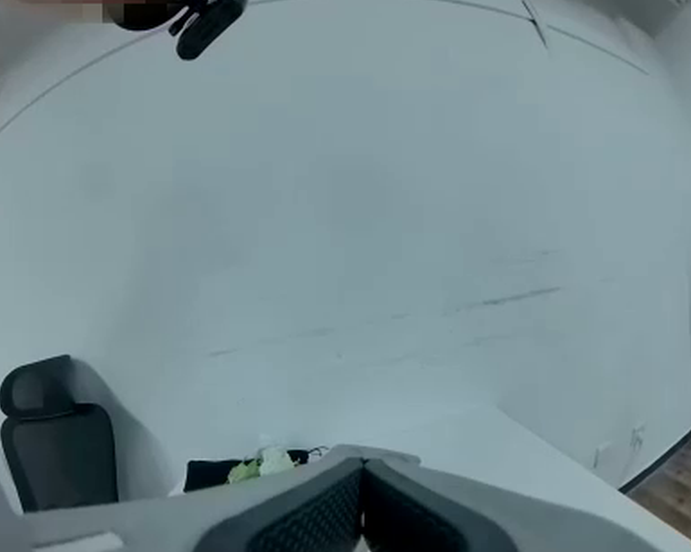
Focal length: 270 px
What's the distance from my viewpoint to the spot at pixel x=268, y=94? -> 686 mm
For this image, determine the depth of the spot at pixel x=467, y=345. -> 652 mm
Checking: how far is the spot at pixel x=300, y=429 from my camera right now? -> 613 mm
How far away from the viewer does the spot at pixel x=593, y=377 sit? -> 659 mm
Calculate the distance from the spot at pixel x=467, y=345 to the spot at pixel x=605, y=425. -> 736 mm
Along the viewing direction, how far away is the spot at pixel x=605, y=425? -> 647 mm
